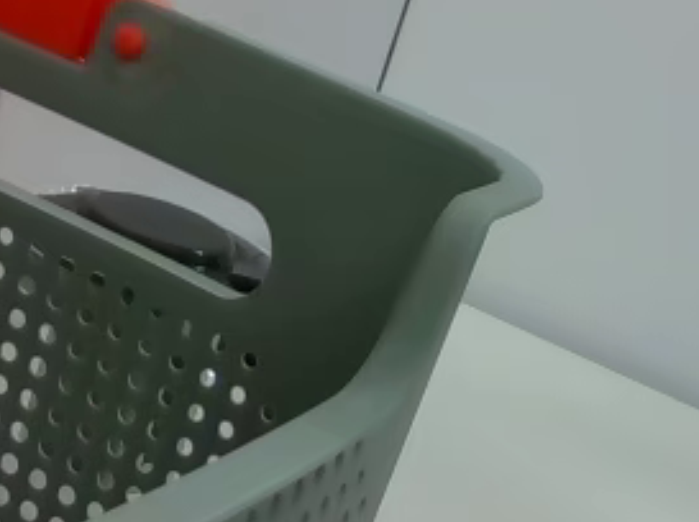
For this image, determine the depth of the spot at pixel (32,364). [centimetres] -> 42 centimetres
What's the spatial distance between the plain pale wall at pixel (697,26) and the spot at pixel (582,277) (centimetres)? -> 16 centimetres
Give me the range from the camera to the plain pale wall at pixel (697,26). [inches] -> 34 inches
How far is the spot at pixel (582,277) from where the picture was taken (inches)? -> 36 inches
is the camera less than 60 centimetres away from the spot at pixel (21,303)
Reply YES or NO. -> YES
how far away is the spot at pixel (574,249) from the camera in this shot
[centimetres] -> 92 centimetres
